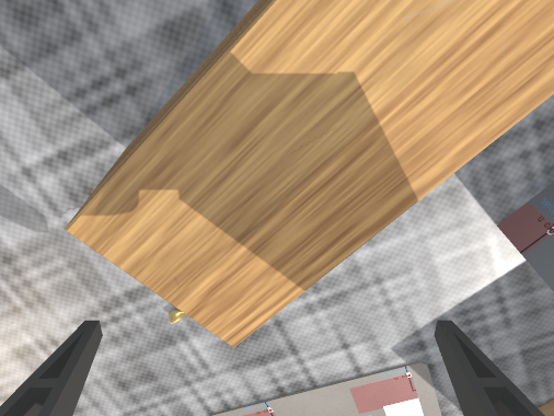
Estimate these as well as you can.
The distance of the block at <346, 110> from point <544, 217> is about 8.2 centimeters.
The distance of point <56, 298> from point <424, 67> is about 13.4 centimeters.
The distance of point <92, 281> from point <406, 275> is about 10.1 centimeters.
The distance of point <241, 258> from point <84, 414> is about 12.9 centimeters.
The z-distance from the camera to the block at <346, 110> is 7.9 centimeters.
From where the picture was taken, point <424, 67> is about 7.6 centimeters away.
Between point <56, 298> and point <241, 258>, the one that comes first in depth is point <241, 258>.
